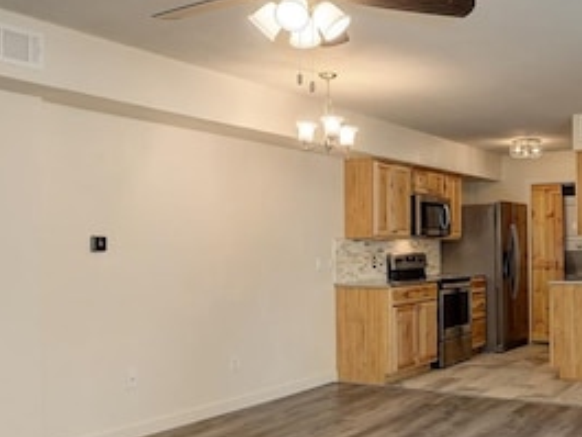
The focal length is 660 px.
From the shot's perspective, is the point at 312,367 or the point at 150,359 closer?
the point at 150,359

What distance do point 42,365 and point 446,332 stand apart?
429 centimetres

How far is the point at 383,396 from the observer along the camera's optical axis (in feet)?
19.6

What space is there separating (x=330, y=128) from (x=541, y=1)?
5.70ft

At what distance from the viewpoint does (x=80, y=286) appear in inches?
190

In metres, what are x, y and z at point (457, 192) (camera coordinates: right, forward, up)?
(2.17, 8.28, 0.34)

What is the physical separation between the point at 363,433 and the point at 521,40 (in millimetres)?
2952

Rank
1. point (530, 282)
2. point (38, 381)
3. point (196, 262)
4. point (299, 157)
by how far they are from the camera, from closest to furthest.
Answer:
point (38, 381), point (196, 262), point (299, 157), point (530, 282)

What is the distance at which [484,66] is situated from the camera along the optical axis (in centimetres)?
464

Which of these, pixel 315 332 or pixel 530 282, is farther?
pixel 530 282

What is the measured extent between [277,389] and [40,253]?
2.52 meters

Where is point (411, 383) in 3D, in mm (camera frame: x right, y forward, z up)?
(1235, 6499, -1667)

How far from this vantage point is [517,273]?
827 cm

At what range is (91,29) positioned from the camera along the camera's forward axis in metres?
4.35

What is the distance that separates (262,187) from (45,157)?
199cm

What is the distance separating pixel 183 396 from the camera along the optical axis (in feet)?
17.7

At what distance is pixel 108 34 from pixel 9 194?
3.75 feet

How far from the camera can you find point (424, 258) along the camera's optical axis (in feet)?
25.7

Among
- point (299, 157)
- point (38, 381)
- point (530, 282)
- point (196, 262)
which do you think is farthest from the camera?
point (530, 282)

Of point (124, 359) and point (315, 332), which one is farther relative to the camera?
point (315, 332)

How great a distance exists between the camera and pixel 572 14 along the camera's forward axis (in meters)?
3.52

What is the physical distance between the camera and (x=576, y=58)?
4322 millimetres

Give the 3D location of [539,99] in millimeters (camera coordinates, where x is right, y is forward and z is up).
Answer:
(2194, 5574, 1048)
